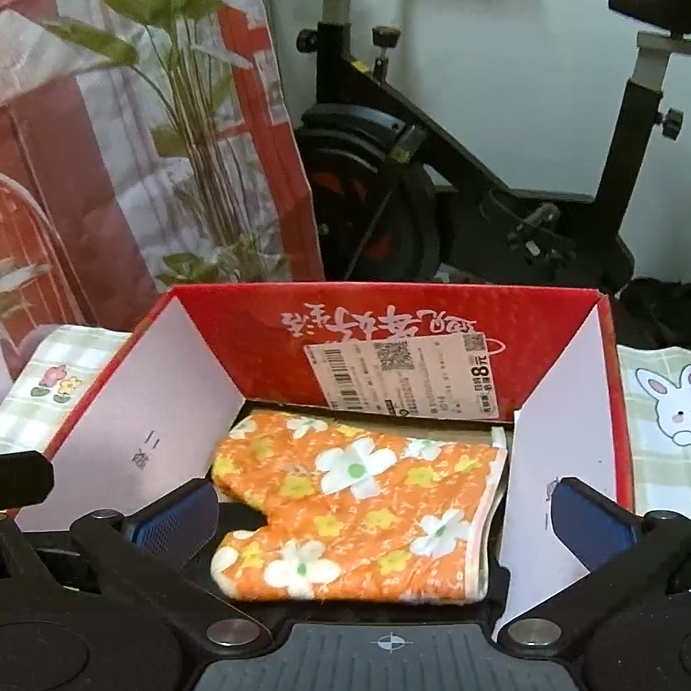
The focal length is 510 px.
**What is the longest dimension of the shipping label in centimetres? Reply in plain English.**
It measures roughly 12.8 centimeters.

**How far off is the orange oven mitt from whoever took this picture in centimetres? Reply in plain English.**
Close to 32.2 centimeters.

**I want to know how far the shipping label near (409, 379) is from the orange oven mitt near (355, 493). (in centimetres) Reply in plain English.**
About 8.9 centimeters, straight-line.

